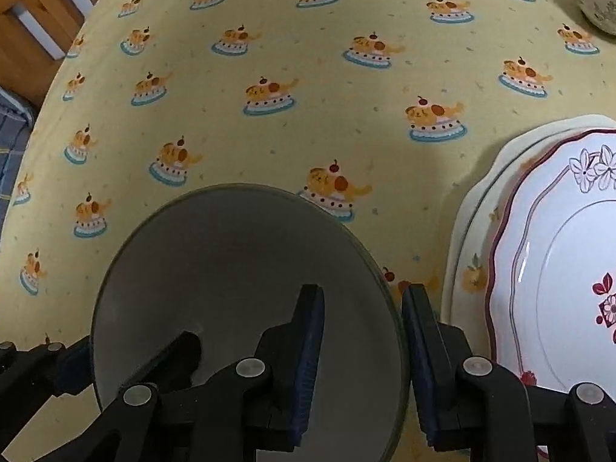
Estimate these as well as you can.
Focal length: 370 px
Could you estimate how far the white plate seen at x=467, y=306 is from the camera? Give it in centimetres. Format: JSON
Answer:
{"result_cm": 15.0}
